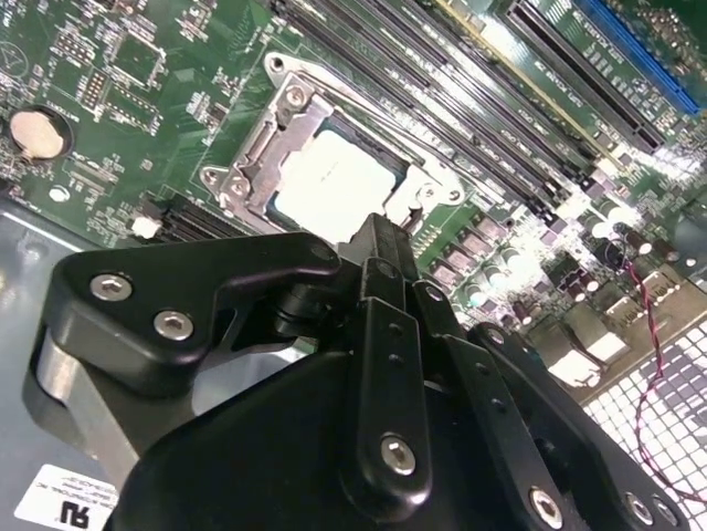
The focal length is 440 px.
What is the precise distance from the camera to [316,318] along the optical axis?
0.362 feet

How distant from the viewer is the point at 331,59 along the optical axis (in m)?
0.171

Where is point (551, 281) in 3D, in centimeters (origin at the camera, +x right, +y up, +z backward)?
(10.5, -1.0, -22.8)

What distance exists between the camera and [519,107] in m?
0.182

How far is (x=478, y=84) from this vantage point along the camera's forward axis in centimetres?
17.7

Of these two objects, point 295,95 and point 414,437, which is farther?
point 295,95

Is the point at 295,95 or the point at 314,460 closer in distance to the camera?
the point at 314,460

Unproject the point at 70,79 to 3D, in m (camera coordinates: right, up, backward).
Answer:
(-0.113, 0.074, -0.173)

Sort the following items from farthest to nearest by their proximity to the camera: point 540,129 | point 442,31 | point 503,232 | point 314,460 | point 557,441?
point 503,232
point 540,129
point 442,31
point 557,441
point 314,460

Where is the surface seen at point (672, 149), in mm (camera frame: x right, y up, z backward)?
(144, 51, -195)

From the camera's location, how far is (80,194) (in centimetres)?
19.8

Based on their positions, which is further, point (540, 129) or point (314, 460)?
point (540, 129)

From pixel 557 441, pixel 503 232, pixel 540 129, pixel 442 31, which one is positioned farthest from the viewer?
pixel 503 232

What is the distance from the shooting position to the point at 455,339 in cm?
10.2

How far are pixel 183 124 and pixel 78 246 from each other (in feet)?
0.267

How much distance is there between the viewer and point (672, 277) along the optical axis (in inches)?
8.49

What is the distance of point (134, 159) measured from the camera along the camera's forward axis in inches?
7.51

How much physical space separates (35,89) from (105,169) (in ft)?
0.127

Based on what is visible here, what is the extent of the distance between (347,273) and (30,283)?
0.144 m

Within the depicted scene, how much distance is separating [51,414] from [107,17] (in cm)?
15.2

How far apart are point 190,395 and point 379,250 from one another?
75 mm

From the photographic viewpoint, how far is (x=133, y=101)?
0.178 metres

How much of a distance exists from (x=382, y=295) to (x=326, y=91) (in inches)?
4.04
